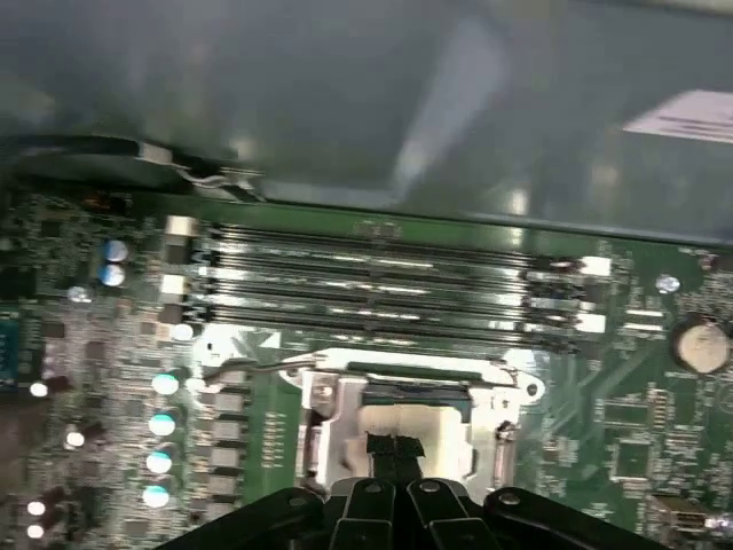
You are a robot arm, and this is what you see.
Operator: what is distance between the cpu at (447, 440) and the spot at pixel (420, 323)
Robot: 4.5 centimetres
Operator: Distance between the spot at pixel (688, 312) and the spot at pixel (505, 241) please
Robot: 8.3 centimetres
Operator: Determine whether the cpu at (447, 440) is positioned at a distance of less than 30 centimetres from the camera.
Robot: Yes
